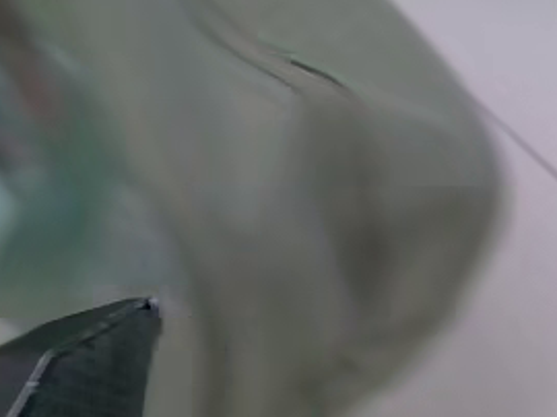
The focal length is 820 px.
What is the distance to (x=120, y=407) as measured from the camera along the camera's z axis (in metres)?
0.087

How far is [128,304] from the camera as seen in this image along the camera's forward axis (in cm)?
10.1

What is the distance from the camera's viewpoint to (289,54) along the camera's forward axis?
159 mm

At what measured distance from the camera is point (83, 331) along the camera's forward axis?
0.280ft
